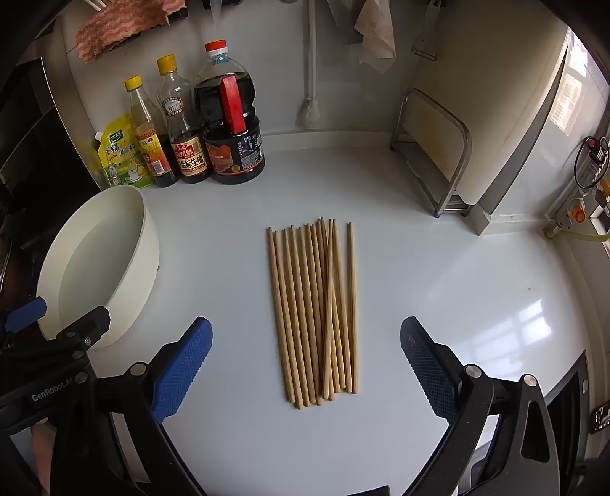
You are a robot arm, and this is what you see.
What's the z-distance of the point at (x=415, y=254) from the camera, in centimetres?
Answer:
about 32 cm
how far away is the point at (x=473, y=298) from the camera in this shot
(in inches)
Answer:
about 11 in
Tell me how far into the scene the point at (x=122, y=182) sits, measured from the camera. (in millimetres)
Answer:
about 384 mm
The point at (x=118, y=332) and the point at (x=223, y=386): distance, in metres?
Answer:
about 0.17 m
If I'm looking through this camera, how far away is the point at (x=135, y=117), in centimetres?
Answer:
about 27 cm
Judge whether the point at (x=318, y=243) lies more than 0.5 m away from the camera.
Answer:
nope
